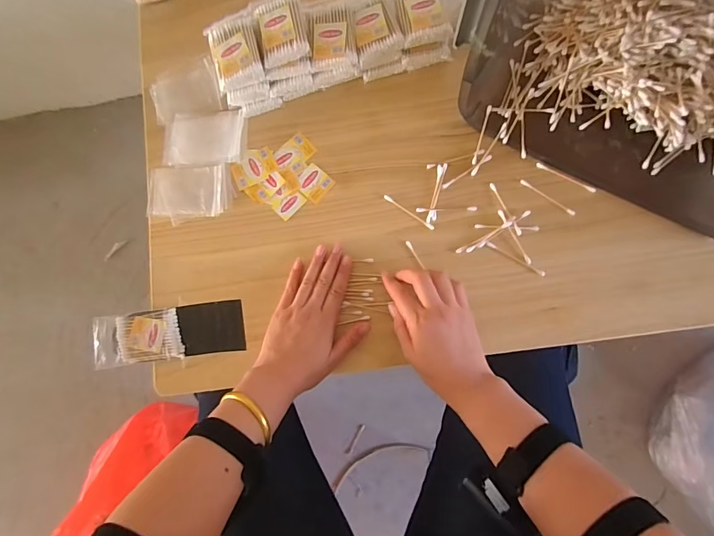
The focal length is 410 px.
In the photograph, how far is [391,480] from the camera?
908mm

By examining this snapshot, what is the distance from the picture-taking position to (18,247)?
1.01m

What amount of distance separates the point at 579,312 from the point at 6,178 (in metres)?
1.33

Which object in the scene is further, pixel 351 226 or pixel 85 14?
pixel 85 14

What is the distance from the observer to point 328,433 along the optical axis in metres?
0.89

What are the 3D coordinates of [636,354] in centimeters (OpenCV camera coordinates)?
(60.2, 18.7, 91.9)

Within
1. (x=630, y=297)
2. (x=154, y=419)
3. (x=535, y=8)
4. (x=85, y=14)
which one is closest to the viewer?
(x=630, y=297)

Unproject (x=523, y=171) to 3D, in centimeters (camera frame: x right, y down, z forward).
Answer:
(19.7, -11.6, 49.5)

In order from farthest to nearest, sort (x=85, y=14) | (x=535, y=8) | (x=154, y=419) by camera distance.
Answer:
1. (x=85, y=14)
2. (x=154, y=419)
3. (x=535, y=8)

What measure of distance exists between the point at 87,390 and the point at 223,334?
0.79 metres

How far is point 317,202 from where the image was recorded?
20.29 inches

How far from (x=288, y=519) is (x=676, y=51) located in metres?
0.68

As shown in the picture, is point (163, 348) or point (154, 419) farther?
point (154, 419)

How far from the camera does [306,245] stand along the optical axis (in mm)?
509

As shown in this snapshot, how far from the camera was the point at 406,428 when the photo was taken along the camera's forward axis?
0.92 metres

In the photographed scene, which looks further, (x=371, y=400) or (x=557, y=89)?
(x=371, y=400)

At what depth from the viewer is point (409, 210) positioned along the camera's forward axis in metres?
0.50

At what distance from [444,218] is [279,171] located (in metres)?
0.22

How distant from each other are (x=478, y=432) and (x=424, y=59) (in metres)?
0.43

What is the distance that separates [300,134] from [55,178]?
2.953 ft

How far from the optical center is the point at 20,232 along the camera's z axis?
101.7cm

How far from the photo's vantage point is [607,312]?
45.9 centimetres

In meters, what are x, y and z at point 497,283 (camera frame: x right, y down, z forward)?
(0.161, 0.017, 0.481)
